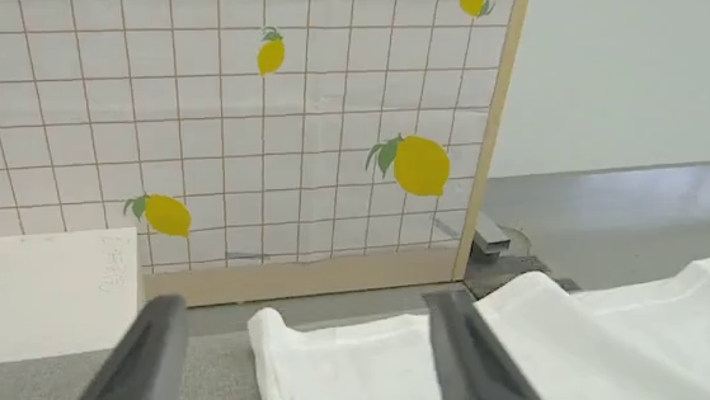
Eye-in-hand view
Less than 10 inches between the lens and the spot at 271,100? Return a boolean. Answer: False
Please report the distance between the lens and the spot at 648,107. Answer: Around 114.8 centimetres
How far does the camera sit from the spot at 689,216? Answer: Around 123.5 centimetres
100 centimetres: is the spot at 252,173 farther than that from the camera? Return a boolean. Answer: False
